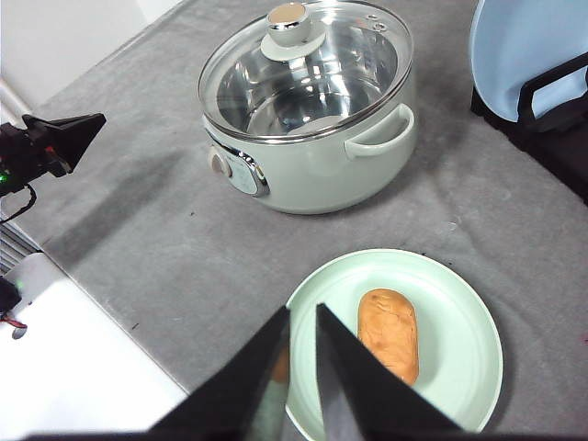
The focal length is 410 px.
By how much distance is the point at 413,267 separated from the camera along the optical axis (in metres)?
0.41

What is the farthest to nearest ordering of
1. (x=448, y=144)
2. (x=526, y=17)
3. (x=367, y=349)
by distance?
(x=448, y=144)
(x=526, y=17)
(x=367, y=349)

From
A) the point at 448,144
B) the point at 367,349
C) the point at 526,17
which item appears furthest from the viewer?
the point at 448,144

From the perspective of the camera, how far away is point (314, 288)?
1.395ft

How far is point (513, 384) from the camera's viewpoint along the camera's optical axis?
35.3 cm

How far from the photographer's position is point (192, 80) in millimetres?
732

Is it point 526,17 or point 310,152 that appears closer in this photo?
point 310,152

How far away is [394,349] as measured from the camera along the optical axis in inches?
13.56

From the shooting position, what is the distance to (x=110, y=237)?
55.6 centimetres

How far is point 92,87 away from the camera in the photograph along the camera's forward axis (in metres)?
0.79

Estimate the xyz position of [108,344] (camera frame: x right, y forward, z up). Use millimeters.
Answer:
(-214, 462, -138)

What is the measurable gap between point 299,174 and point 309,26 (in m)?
0.15

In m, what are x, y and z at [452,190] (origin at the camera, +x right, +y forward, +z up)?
(0.173, 0.479, 0.033)

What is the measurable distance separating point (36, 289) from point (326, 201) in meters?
0.39

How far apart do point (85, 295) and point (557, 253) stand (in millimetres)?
528

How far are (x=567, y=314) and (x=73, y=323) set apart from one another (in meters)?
0.52

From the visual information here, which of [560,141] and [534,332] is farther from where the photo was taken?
[560,141]

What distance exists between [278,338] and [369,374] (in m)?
0.03

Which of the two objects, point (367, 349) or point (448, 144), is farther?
point (448, 144)

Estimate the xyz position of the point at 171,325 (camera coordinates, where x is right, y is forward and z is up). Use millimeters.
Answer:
(-144, 458, -117)

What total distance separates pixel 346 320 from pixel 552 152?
28.9 centimetres

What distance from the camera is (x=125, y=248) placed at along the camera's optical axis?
1.764 ft

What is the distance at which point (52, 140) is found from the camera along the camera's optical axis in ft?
1.55
